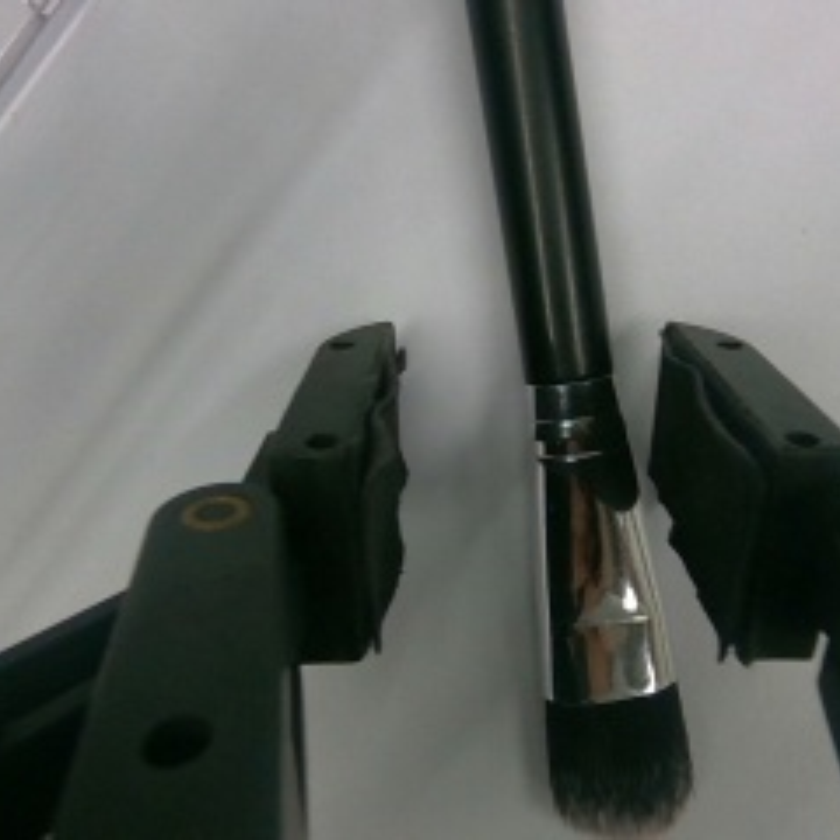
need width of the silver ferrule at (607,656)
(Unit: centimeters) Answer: 1.4
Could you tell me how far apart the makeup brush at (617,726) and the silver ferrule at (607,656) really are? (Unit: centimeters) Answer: 1.1
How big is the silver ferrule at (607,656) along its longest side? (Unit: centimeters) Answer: 4.4
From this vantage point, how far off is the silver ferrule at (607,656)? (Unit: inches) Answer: 4.1
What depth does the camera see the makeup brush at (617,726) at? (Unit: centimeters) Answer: 10.7
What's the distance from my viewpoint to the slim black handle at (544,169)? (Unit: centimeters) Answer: 9.4
